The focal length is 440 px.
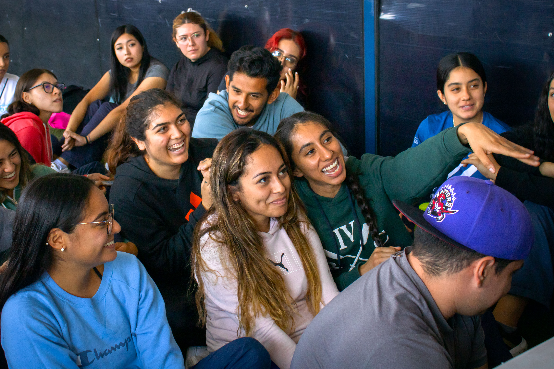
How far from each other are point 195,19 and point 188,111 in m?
0.71

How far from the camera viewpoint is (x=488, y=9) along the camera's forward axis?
2.30 meters

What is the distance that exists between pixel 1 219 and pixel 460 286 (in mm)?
1722

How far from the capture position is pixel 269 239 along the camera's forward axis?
1639mm

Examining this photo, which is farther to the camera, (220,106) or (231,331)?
(220,106)

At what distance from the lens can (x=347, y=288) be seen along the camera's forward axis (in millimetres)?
1073

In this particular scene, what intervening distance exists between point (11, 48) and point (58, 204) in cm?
564

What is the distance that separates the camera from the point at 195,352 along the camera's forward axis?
65.3 inches

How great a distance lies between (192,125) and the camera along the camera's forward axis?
10.9 feet

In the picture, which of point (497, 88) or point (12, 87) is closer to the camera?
point (497, 88)

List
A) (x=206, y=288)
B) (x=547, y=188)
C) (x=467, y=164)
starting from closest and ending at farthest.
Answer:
1. (x=206, y=288)
2. (x=547, y=188)
3. (x=467, y=164)

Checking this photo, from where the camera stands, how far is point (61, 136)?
3.53m

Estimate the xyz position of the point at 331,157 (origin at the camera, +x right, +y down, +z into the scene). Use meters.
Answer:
(0.21, -0.11, 1.73)

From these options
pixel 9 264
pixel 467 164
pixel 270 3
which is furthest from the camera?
pixel 270 3

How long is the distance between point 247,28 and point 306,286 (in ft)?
8.53

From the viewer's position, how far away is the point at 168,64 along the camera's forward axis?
435 centimetres

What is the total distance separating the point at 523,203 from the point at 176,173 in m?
1.61

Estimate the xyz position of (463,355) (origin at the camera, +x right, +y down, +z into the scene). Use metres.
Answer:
(0.48, 0.44, 1.15)

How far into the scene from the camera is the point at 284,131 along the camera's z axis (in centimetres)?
183

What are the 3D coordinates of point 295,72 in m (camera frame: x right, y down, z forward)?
(0.13, -0.78, 3.11)

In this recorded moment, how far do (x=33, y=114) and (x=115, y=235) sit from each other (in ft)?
4.82

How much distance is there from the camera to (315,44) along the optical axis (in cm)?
313

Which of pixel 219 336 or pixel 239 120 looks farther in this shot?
pixel 239 120
